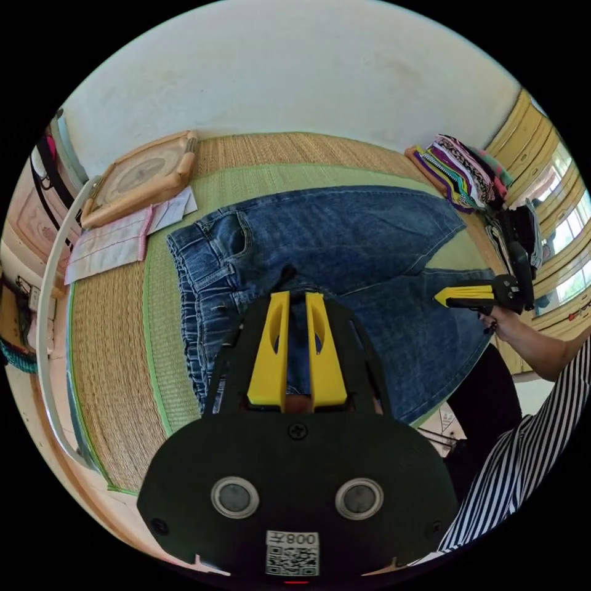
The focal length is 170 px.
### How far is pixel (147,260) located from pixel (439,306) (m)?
~0.795 meters.

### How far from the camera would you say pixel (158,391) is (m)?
~0.249 meters.

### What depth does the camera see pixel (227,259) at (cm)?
~32.6 centimeters.

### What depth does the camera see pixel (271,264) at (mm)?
~351 millimeters.

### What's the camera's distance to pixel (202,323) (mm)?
~291 millimeters.

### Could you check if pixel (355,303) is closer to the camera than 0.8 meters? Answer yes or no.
Yes.

